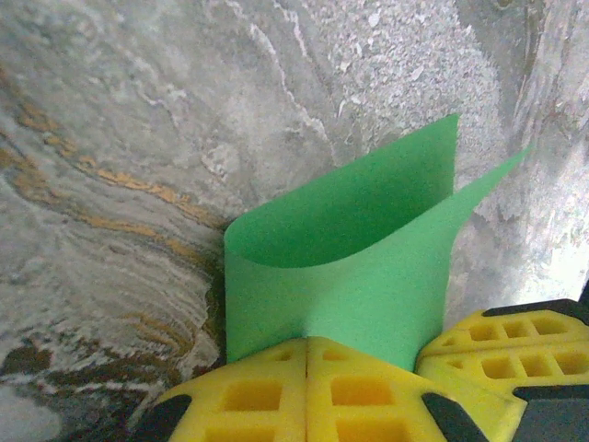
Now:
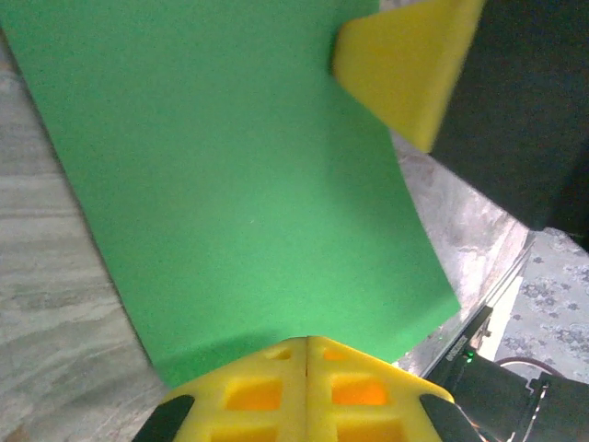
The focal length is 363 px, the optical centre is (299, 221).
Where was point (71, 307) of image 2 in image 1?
out of view
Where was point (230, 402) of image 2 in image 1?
on the gripper
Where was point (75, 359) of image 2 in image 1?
out of view
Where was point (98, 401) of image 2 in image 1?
out of view
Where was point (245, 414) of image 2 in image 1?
on the gripper
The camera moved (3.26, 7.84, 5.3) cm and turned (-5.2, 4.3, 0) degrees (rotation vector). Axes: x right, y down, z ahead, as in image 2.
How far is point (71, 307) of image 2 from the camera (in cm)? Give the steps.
Same point in image 1: out of view, so can't triangulate
Depth by eye ≈ 7.2 cm
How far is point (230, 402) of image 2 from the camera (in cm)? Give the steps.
Same point in image 1: it moves with the camera, so can't triangulate
Depth by eye ≈ 6.9 cm
